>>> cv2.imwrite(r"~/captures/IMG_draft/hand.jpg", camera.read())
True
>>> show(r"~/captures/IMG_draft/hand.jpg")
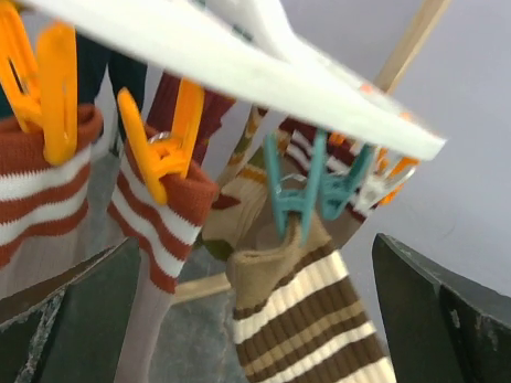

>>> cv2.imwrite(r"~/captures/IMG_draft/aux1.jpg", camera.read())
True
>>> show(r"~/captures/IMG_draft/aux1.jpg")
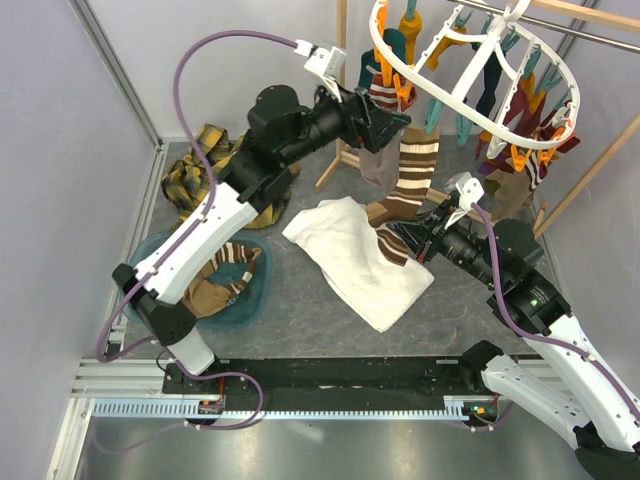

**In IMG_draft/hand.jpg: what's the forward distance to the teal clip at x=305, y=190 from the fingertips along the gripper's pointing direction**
56 millimeters.

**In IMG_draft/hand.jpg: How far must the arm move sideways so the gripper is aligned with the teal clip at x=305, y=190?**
Right 24 millimeters.

